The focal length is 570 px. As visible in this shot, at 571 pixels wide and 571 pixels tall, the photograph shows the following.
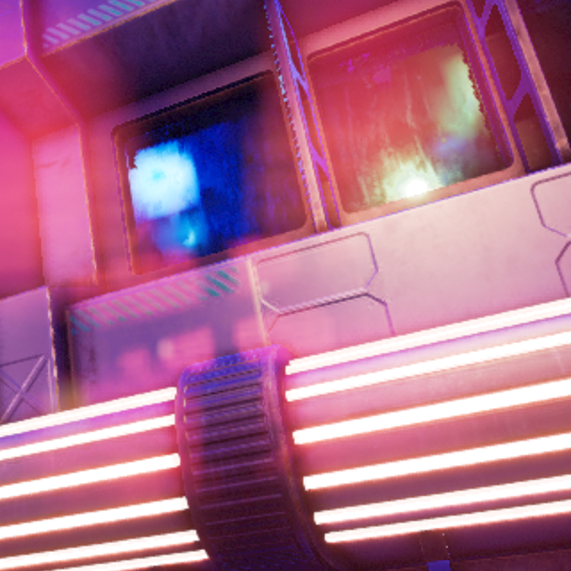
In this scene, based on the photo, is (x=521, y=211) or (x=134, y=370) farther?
(x=134, y=370)

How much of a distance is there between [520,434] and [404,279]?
946 mm

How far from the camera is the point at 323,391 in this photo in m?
2.12

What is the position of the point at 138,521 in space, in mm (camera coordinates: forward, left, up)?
(2185, 595, -948)

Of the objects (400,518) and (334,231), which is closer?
(400,518)

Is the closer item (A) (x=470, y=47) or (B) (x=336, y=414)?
(B) (x=336, y=414)

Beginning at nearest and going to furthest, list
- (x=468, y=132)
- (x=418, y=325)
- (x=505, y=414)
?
(x=505, y=414), (x=418, y=325), (x=468, y=132)

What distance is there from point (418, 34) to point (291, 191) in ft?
4.14

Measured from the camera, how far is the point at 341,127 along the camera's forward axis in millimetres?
3778

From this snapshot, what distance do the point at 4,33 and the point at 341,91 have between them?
2.18 metres

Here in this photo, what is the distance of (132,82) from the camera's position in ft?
12.7

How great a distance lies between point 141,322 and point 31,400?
711mm

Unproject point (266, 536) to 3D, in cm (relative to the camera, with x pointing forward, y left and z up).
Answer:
(203, 8, -91)

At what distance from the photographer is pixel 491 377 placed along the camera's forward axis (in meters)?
2.03

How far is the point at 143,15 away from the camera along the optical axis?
3.48m

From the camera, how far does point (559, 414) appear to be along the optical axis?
1.96 m

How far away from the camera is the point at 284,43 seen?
3.36 meters

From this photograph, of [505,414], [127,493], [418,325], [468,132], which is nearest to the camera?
[505,414]

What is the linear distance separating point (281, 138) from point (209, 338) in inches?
64.1

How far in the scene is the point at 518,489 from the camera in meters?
1.98

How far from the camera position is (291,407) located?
215cm

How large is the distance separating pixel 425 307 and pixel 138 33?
8.06 ft

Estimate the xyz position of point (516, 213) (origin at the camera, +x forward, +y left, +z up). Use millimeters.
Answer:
(2693, -1005, 313)
